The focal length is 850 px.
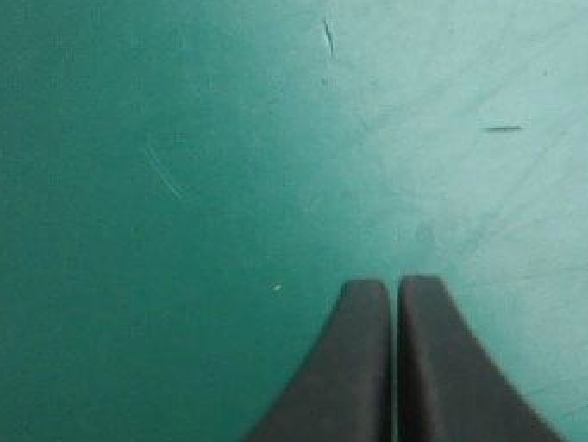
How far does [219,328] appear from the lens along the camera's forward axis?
208mm

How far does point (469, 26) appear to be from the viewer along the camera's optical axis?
20.5 cm

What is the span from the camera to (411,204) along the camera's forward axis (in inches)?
8.00

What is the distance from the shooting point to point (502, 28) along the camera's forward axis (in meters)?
0.203

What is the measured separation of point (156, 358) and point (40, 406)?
0.028m

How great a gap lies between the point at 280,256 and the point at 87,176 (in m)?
0.052

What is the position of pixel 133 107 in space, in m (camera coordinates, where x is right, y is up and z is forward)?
(-0.040, 0.028, 0.216)

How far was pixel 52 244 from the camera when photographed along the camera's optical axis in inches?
8.48

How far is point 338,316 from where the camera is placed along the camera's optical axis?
104mm

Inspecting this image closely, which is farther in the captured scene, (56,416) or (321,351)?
(56,416)

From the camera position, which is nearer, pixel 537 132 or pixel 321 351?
pixel 321 351

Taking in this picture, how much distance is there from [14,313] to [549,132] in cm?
13.4

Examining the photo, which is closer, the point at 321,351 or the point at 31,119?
the point at 321,351

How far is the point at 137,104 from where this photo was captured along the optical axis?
216mm

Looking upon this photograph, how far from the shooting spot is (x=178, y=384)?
0.207m

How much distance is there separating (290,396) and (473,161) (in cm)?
12.5

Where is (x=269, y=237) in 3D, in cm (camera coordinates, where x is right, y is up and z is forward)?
(-0.6, -0.4, 20.8)

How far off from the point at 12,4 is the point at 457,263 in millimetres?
131

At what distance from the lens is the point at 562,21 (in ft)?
0.660

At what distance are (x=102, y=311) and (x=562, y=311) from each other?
0.352ft

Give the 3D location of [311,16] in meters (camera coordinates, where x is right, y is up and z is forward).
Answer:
(0.004, 0.052, 0.213)
